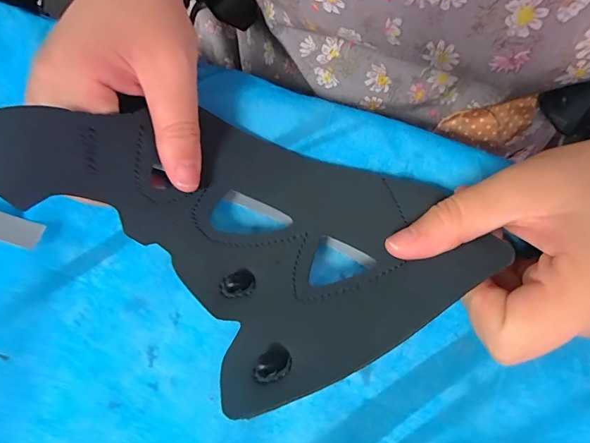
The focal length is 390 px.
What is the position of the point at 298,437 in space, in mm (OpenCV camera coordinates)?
(2, 97, 179)

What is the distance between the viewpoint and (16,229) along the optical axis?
20.6 centimetres

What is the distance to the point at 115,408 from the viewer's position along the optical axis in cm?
19.0

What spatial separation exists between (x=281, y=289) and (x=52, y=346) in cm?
11.6

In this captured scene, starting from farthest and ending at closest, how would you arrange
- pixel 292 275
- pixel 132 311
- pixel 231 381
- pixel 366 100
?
1. pixel 366 100
2. pixel 132 311
3. pixel 292 275
4. pixel 231 381

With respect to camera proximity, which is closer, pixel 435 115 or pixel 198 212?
pixel 198 212

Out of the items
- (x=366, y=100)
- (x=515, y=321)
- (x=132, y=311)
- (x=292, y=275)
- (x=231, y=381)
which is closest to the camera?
(x=515, y=321)

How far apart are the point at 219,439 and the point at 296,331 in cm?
6.3

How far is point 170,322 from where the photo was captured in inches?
7.85

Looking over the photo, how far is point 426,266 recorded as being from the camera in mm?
162

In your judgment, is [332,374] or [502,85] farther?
[502,85]

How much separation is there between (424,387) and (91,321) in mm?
165

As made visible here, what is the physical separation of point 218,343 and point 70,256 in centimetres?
9.1

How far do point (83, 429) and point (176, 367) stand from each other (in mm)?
48

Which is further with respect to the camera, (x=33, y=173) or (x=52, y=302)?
(x=52, y=302)

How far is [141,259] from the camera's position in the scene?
0.207 m

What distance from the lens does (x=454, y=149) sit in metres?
0.213

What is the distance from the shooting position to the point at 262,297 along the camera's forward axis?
0.179 meters

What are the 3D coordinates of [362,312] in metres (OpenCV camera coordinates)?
(0.028, 0.037, 0.159)

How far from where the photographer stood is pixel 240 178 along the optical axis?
0.692ft

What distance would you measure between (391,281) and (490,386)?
7.2 centimetres

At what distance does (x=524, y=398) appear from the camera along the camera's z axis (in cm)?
17.7

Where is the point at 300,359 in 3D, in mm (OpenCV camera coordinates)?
(3, 54, 155)
